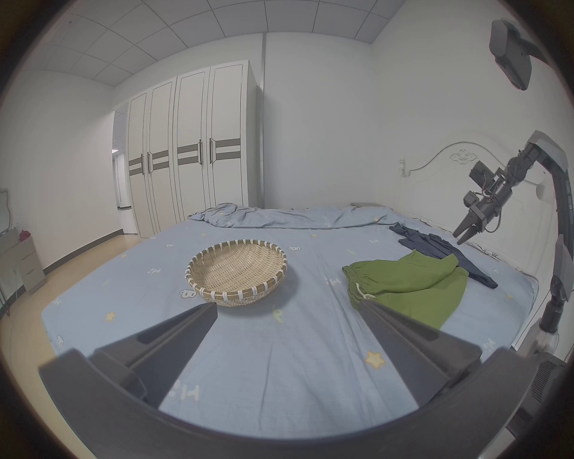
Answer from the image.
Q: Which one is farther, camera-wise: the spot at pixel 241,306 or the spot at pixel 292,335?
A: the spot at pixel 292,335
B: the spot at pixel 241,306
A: B: the spot at pixel 241,306
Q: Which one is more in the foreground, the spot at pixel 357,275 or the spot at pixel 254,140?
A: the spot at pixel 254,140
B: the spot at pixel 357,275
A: B: the spot at pixel 357,275
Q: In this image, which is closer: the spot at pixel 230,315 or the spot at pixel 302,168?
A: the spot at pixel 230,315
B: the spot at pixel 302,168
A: A: the spot at pixel 230,315
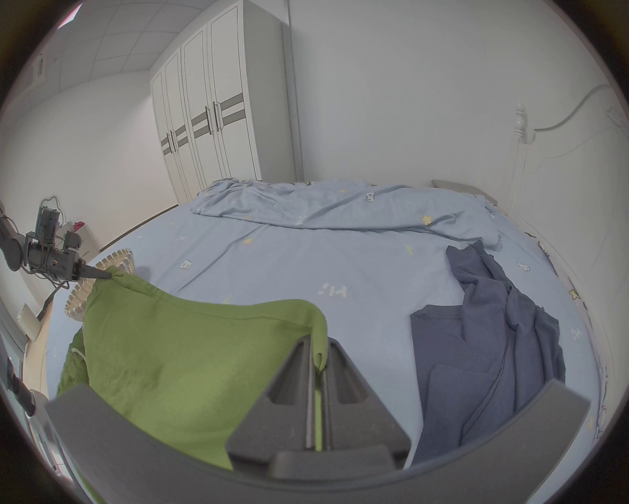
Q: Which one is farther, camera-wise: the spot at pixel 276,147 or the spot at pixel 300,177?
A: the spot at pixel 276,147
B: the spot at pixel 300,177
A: B: the spot at pixel 300,177
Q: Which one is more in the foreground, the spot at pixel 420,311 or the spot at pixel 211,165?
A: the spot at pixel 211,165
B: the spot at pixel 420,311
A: B: the spot at pixel 420,311
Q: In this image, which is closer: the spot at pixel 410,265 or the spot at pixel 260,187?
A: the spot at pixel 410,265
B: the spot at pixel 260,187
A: A: the spot at pixel 410,265
